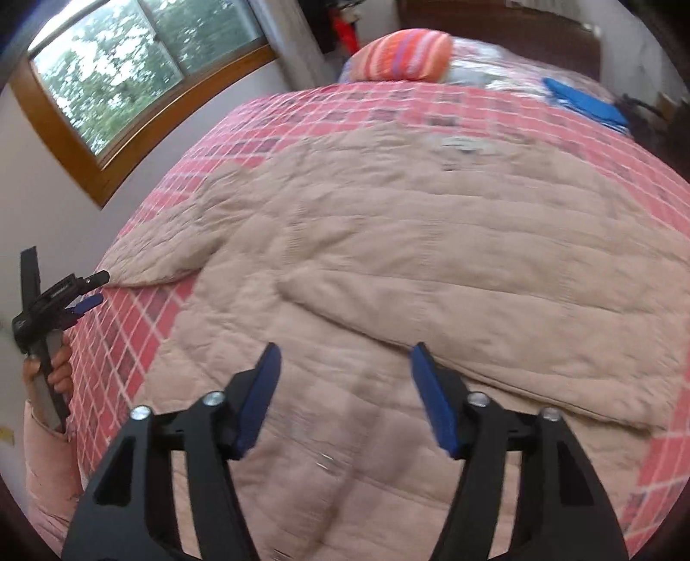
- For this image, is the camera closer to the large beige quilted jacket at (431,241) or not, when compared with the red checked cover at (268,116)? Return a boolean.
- true
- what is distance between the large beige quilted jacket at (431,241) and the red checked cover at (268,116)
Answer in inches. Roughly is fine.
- Around 21in.
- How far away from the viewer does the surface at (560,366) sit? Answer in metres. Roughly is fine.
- Maybe 0.11m.
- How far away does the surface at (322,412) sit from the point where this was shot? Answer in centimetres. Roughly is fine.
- The surface at (322,412) sits about 16cm away.
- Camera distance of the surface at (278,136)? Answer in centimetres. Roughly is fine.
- It's roughly 42cm from the lens.
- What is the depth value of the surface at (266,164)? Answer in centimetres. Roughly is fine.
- Approximately 33cm.
